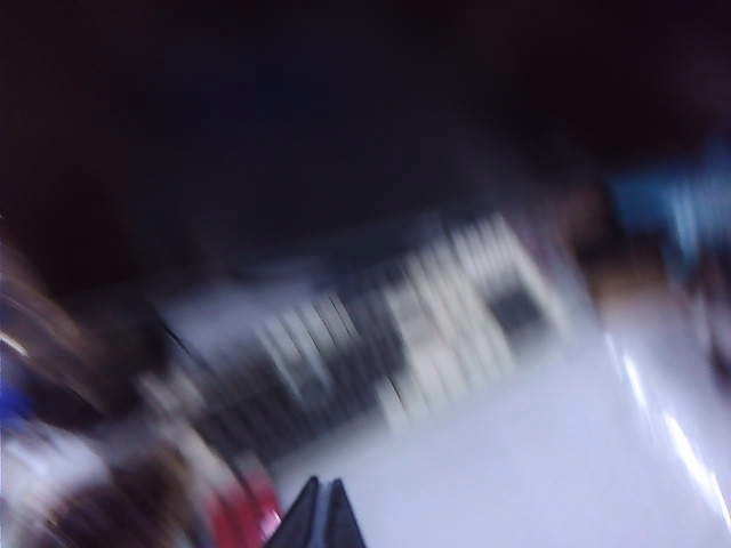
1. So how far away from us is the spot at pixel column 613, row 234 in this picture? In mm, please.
658 mm
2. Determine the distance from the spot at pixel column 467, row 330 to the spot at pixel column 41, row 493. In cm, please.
43.9 cm
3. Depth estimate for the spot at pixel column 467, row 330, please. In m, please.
0.568 m
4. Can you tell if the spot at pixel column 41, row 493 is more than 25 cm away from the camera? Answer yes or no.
yes
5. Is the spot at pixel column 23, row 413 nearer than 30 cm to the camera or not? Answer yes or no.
no
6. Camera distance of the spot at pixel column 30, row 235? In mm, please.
336 mm
